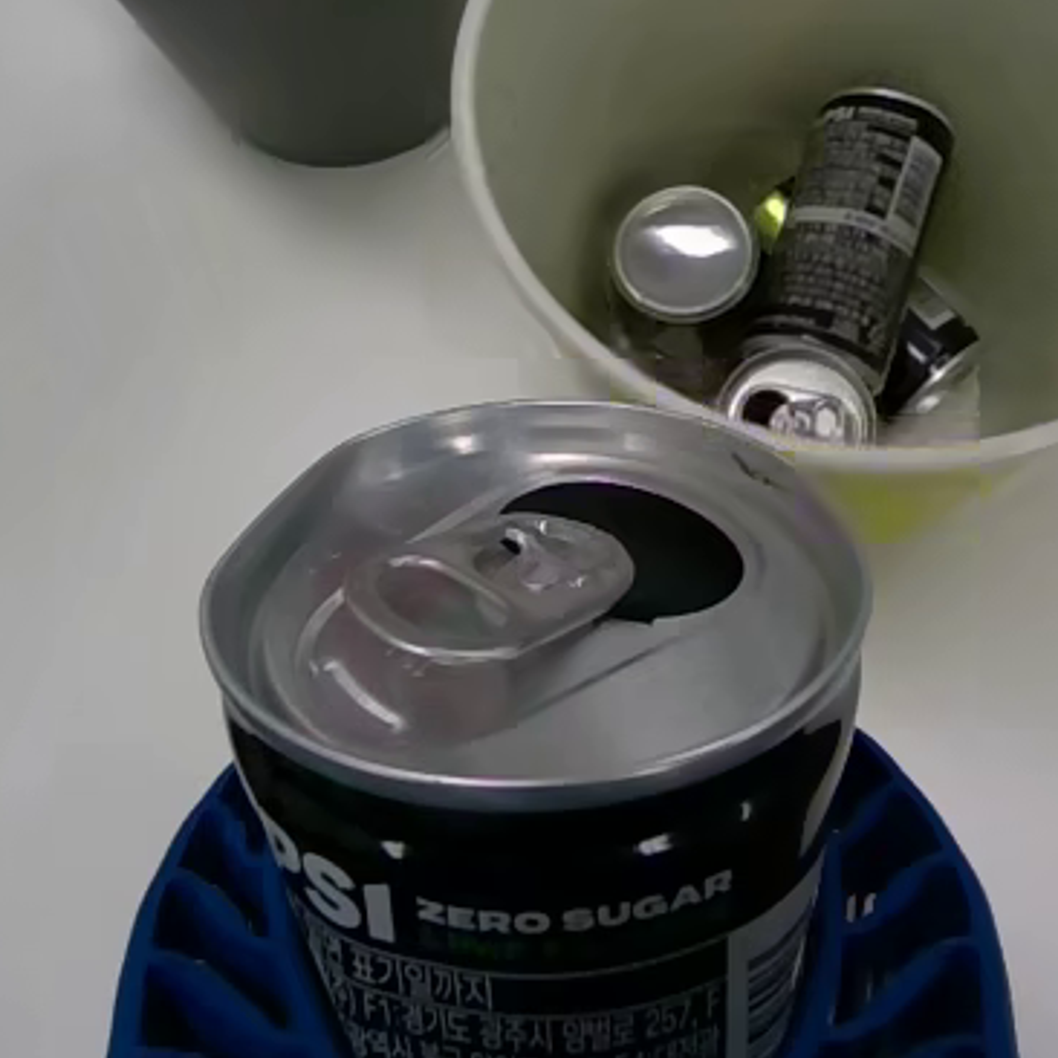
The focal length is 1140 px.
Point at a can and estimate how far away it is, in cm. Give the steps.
Location: (845, 258)
Edges: (788, 214), (916, 251)
Apparent size = √((916 - 788)² + (251 - 214)²) = 133 px
Physical size ≈ 4.6 cm
Distance from the camera = focal length × physical size / apparent size = 1140 × 4.6 / 133 = 39.4 cm
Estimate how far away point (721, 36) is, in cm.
40.4
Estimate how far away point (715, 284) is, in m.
0.395
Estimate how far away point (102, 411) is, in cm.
51.8
